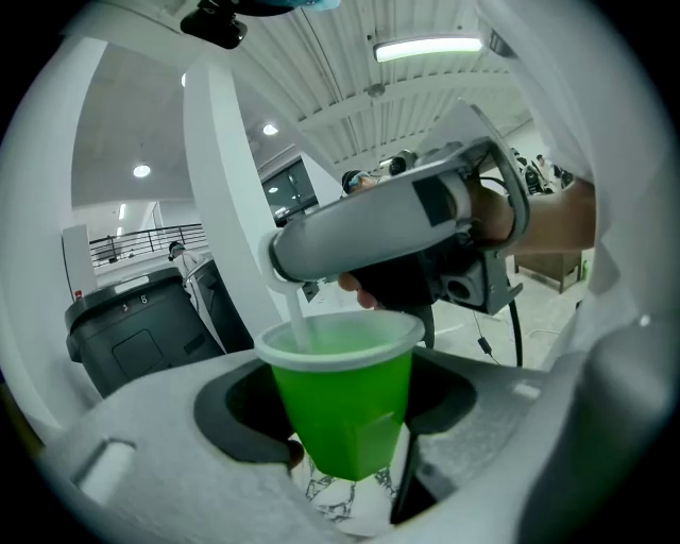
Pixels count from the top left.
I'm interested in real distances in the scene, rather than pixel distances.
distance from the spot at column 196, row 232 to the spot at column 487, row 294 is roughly 5.316 meters
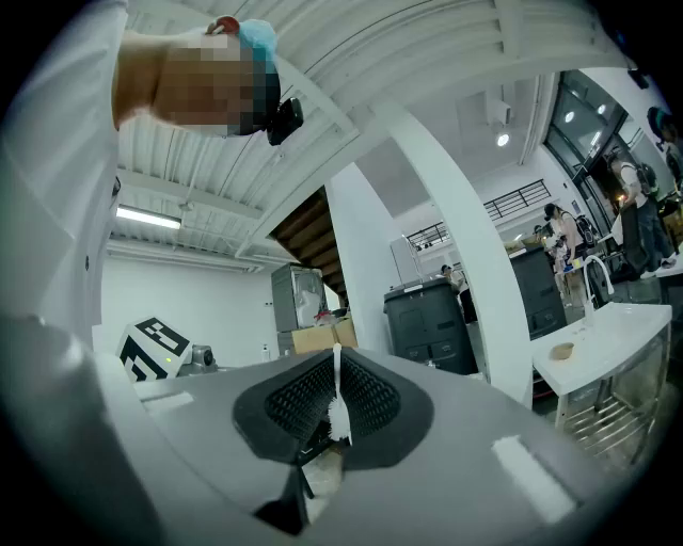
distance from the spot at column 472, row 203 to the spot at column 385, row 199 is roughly 4.850 meters
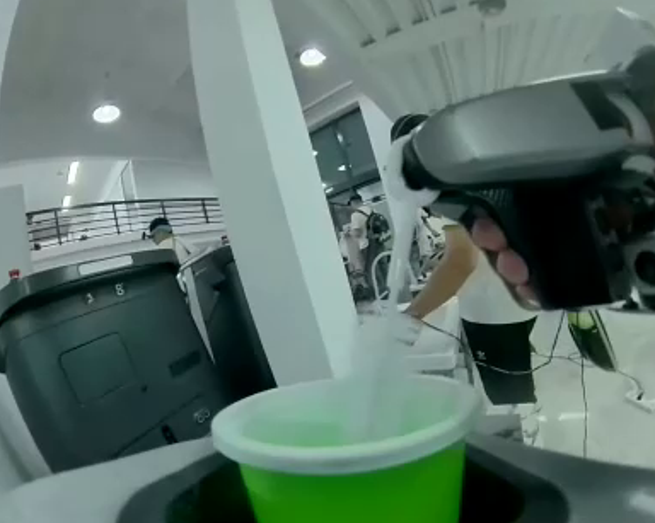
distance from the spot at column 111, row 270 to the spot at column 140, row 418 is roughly 0.359 meters
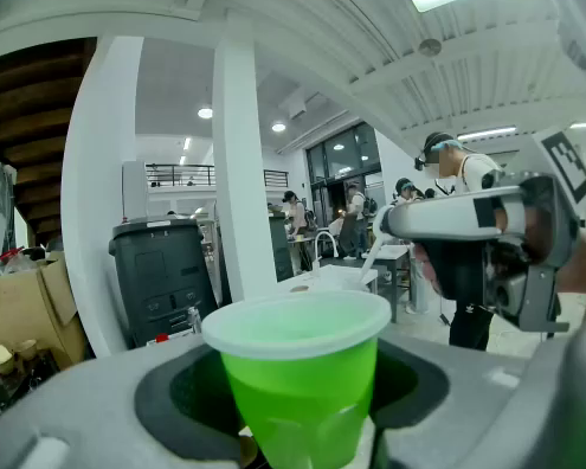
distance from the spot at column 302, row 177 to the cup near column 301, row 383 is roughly 6.005 meters
